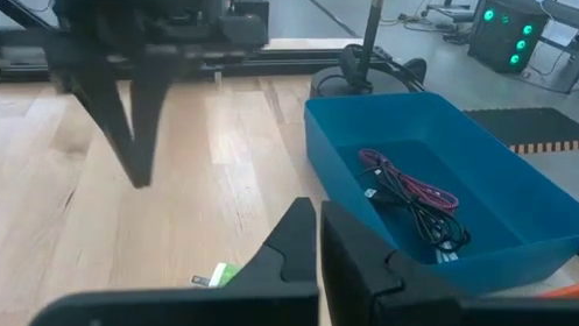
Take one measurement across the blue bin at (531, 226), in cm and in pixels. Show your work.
Real size ≈ 28.6 cm
Edges: (322, 99), (550, 273)
Size in the image = √((550 - 322)² + (273 - 99)²) = 287 px
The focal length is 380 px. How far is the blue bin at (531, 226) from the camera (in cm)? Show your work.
Depth = focal length · real size / size in the image = 380 · 28.6 / 287 = 37.9 cm
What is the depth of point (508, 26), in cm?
315.4
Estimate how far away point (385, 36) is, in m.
3.89
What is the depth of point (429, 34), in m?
4.02
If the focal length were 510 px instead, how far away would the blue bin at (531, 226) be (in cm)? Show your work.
Depth = focal length · real size / size in the image = 510 · 28.6 / 287 = 50.8 cm
